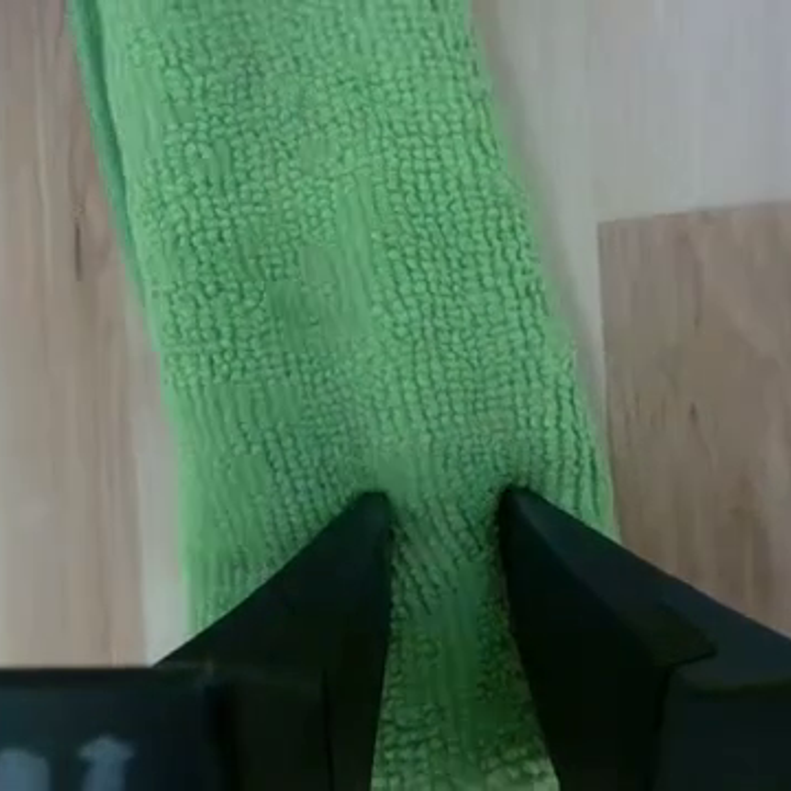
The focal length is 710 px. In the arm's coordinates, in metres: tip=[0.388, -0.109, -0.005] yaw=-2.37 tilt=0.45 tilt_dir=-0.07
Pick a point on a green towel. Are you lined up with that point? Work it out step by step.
Green towel: at (368, 372)
Spot straight below the gripper: (443, 528)
Gap right in the image ≈ -0.012 m
Gap up in the image ≈ 0.024 m
Image right, in the arm's axes = (cos(yaw), sin(yaw)) = (cos(-2.37), sin(-2.37)) = (-0.717, -0.697)
Image up, in the arm's axes = (-sin(yaw), cos(yaw)) = (0.697, -0.717)
Move = gap right × image right + gap up × image up = -0.012 × (-0.717, -0.697) + 0.024 × (0.697, -0.717) = (0.025, -0.009) m
Goal = tip + move = (0.388, -0.109) + (0.025, -0.009) = (0.413, -0.118) m
Length of the move = √(0.025² + (-0.009)²) = 0.027 m
Lined up (within 0.02 m)? 0.027 ≥ 0.02, so no
